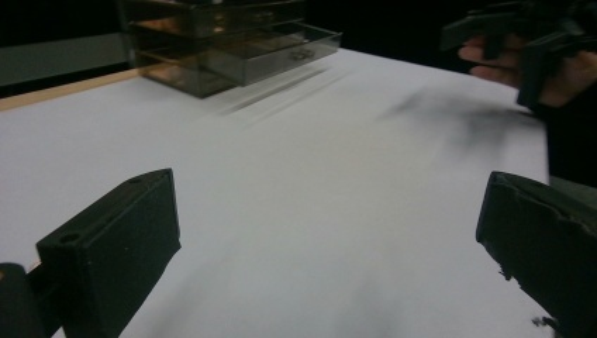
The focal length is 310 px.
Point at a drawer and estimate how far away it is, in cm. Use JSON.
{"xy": [193, 20], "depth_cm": 33.5}
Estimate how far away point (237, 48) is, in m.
0.40
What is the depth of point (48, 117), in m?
0.32
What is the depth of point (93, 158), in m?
0.27
